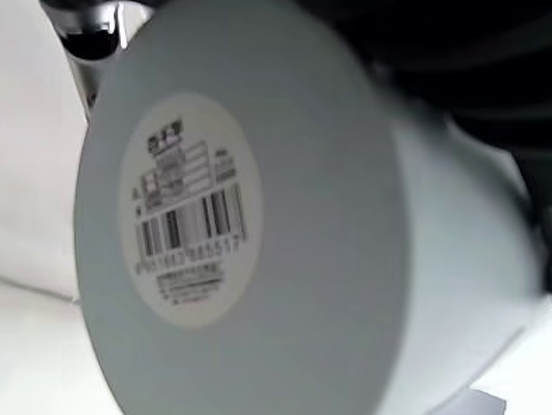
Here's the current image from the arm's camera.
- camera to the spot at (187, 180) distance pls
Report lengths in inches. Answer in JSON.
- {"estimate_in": 2.9}
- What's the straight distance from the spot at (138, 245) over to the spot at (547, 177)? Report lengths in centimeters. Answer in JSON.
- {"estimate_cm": 6.9}
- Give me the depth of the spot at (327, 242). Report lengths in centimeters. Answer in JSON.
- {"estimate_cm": 5.9}
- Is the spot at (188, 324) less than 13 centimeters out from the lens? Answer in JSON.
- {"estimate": true}
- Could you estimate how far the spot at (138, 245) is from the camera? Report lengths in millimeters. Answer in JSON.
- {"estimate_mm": 84}
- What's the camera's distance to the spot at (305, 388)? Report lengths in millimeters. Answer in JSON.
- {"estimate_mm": 60}
